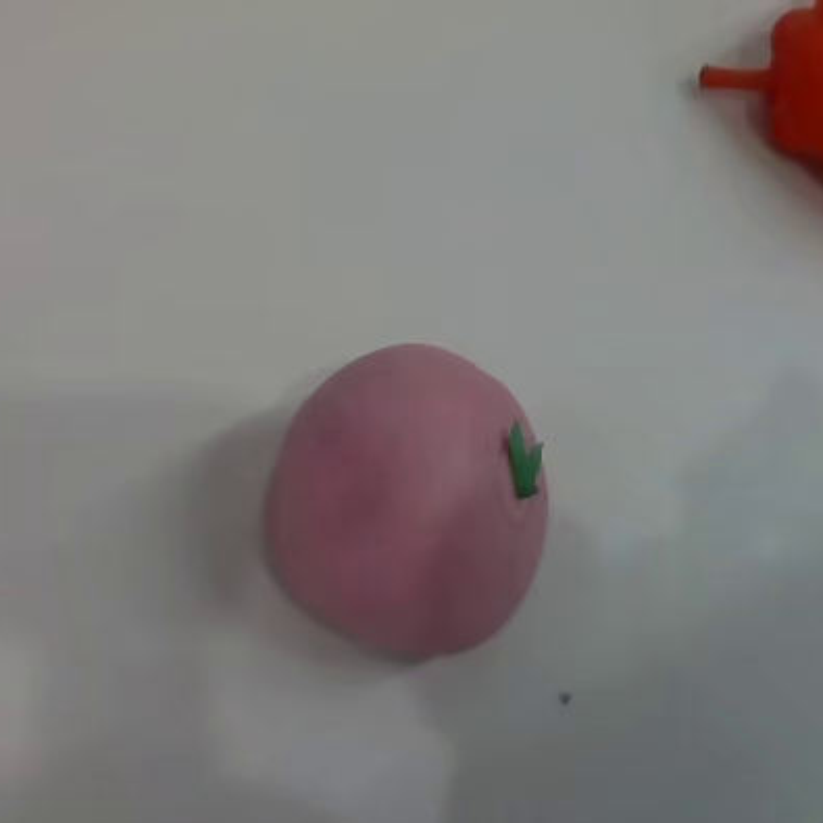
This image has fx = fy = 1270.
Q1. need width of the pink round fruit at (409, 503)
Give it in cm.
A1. 5.9 cm.

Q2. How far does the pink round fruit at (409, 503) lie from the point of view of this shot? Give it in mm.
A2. 237 mm.

